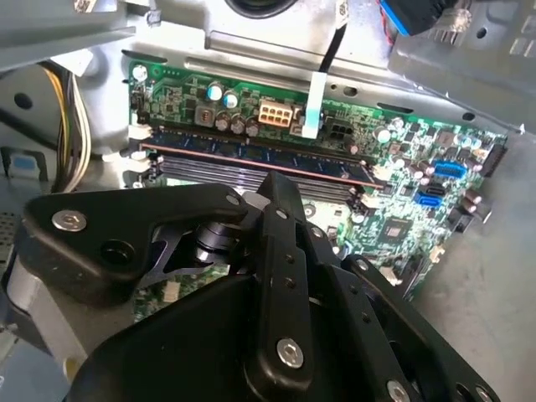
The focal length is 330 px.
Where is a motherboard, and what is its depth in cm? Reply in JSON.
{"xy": [388, 179], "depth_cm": 20.9}
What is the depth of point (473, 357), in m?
0.226
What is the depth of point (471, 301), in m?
0.235
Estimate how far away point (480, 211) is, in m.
0.235
